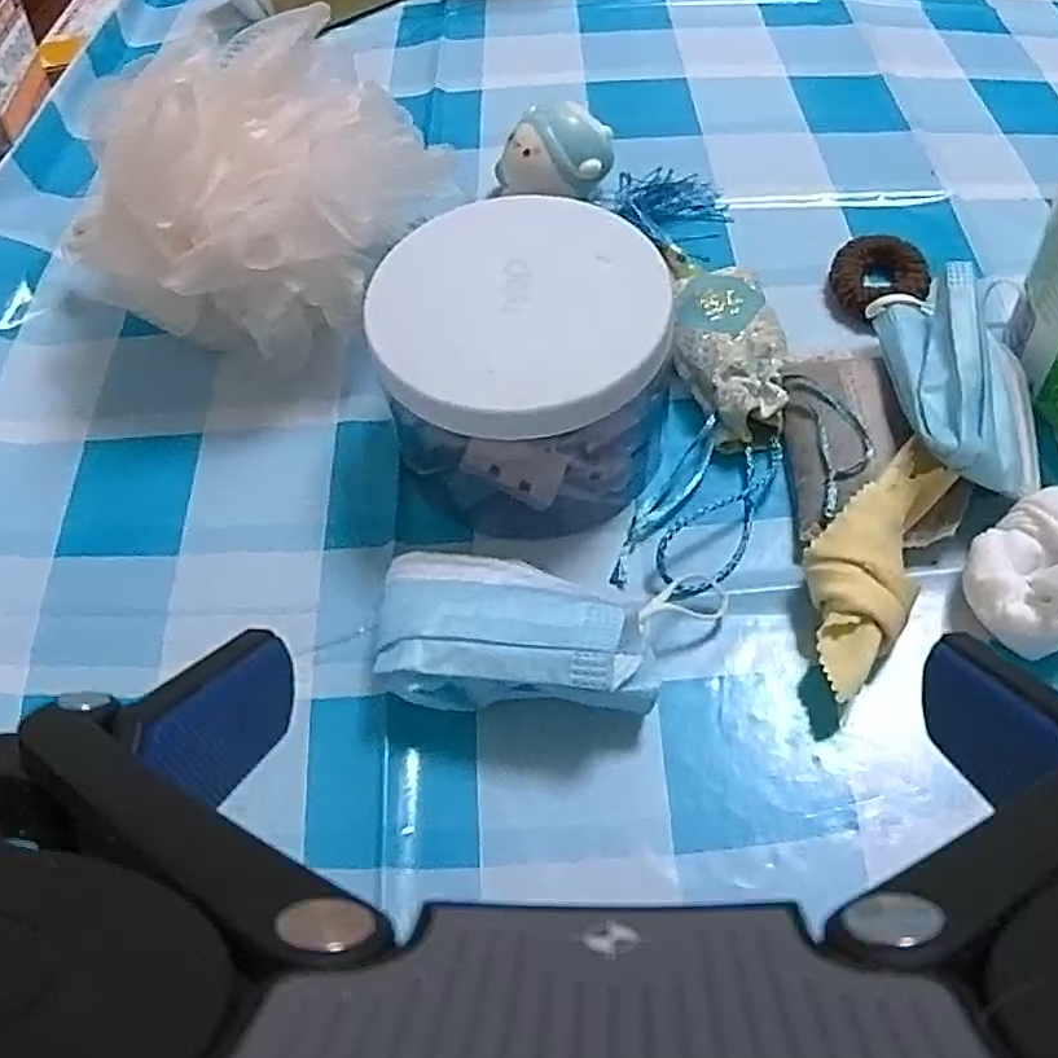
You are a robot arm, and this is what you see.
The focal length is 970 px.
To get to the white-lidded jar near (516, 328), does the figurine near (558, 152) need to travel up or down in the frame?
down
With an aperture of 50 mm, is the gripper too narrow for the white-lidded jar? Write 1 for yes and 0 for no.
1
